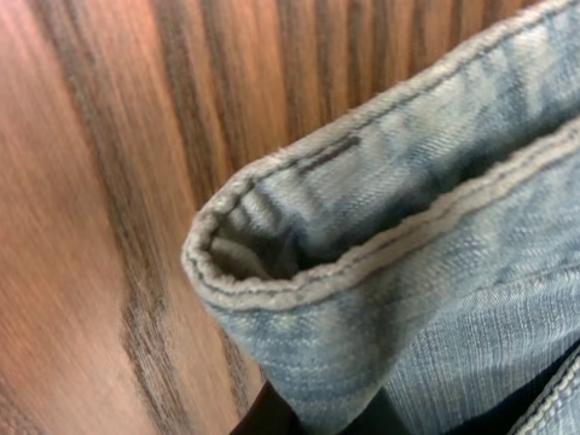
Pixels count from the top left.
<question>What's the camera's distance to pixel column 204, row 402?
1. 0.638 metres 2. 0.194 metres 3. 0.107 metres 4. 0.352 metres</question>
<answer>3.</answer>
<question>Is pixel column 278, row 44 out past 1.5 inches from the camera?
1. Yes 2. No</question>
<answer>1.</answer>
